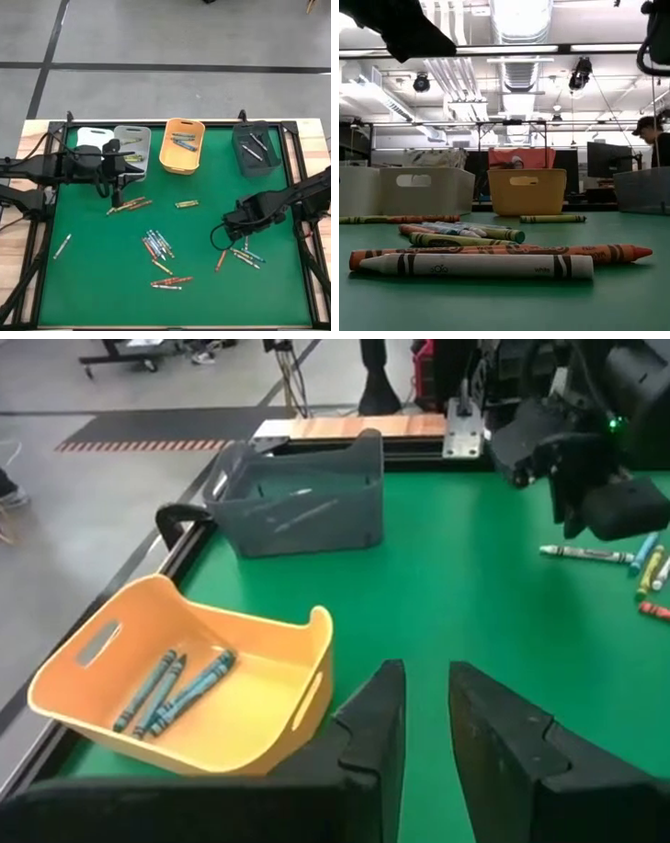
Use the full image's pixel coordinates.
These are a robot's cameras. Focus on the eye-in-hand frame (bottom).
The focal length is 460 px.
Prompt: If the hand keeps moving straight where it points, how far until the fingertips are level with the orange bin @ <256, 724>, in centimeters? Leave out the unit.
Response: 22.4

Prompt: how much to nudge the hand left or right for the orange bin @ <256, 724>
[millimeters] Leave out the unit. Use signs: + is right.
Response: -117

